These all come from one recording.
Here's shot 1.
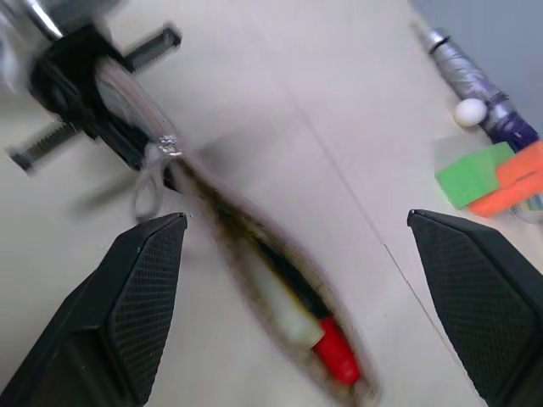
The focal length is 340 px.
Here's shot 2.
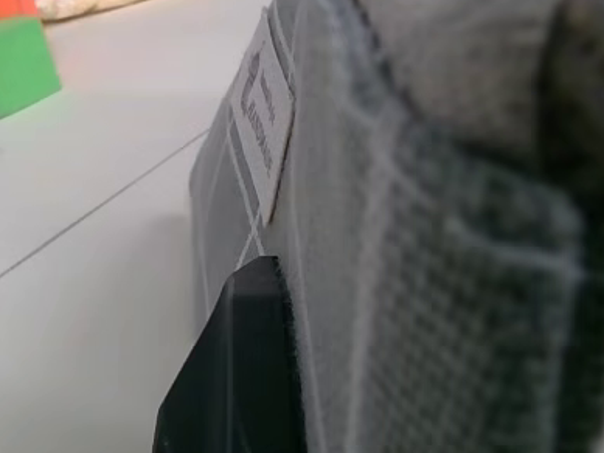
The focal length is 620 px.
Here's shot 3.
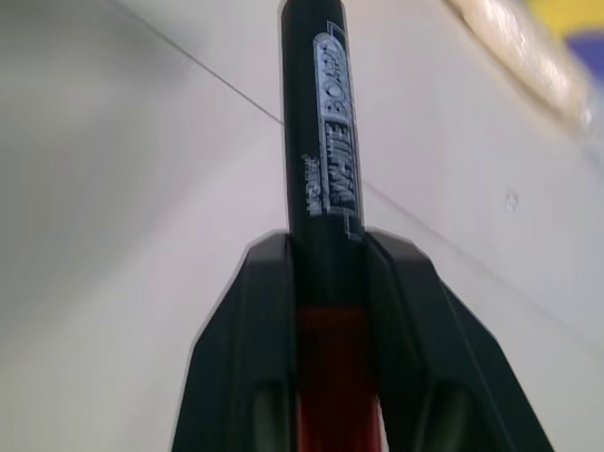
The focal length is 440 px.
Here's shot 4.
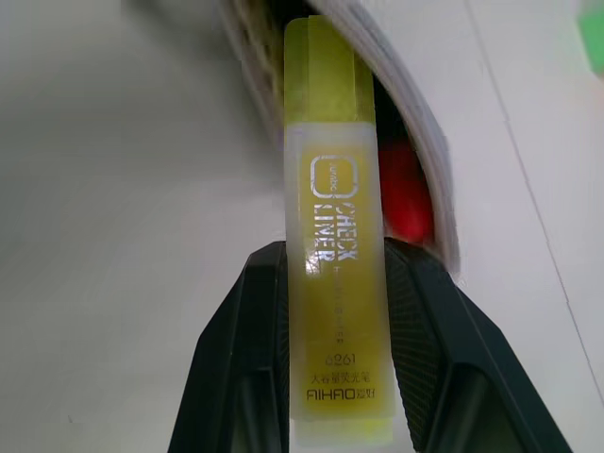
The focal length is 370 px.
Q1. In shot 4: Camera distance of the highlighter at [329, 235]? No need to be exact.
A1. 9 centimeters.

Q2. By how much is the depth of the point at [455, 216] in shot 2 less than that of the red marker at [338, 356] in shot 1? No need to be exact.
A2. 18 centimeters.

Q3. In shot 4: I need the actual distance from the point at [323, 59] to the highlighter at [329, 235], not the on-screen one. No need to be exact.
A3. 5 centimeters.

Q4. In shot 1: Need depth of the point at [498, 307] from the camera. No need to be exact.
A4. 6 centimeters.

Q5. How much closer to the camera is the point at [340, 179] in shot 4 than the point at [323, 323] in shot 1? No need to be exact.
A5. 14 centimeters.

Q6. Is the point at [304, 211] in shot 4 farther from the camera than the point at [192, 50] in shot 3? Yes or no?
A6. No.

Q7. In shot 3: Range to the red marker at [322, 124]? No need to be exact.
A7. 9 centimeters.

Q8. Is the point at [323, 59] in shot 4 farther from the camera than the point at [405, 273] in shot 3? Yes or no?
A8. Yes.

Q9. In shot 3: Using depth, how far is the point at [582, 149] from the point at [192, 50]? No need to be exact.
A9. 38 centimeters.

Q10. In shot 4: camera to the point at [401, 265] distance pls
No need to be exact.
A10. 8 centimeters.

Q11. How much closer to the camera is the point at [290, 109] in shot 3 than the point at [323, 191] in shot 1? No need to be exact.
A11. 26 centimeters.

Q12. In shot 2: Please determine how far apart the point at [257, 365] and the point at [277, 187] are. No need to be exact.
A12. 4 centimeters.

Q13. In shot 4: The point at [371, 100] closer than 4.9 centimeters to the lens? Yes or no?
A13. No.

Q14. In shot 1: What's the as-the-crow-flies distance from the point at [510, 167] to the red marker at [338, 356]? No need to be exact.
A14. 33 centimeters.

